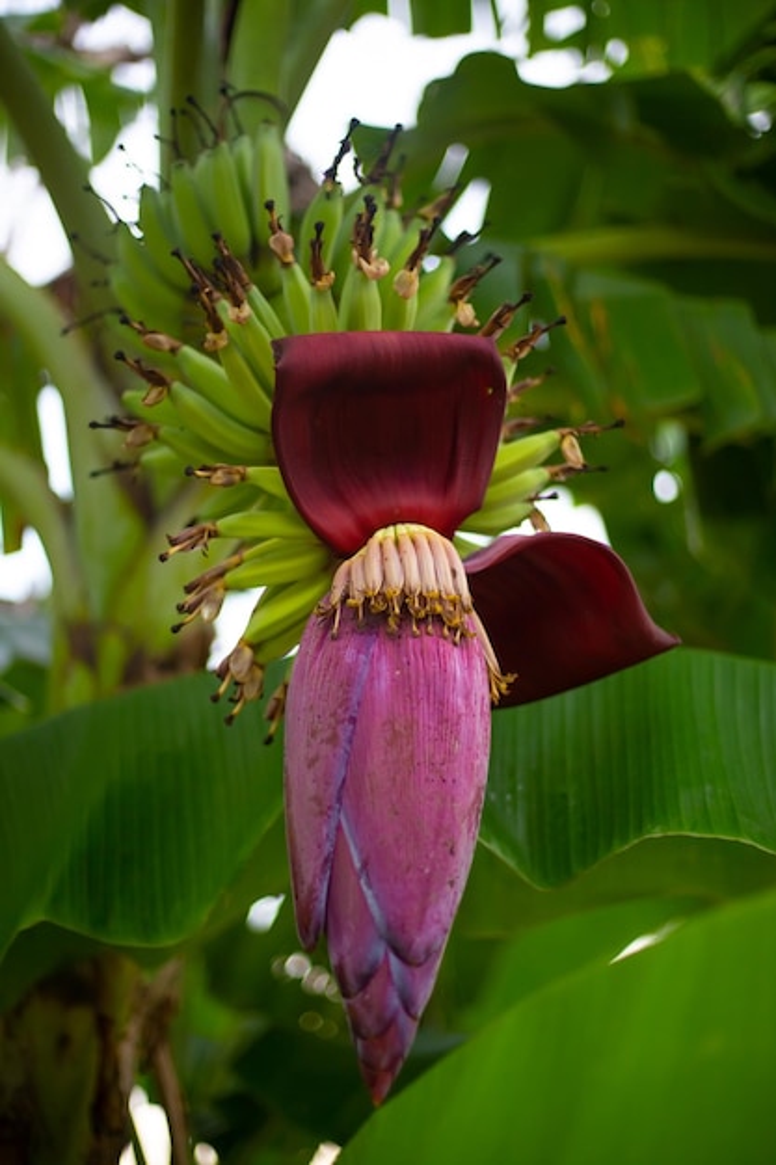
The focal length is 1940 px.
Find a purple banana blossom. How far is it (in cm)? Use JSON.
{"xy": [414, 652], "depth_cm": 85.6}
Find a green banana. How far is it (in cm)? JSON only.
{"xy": [268, 179], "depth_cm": 116.5}
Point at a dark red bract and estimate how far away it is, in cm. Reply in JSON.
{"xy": [386, 428], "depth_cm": 90.4}
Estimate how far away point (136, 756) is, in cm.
114.7
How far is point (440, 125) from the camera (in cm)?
159.5
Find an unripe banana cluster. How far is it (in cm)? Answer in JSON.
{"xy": [229, 363], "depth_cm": 100.2}
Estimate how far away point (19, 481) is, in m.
1.396
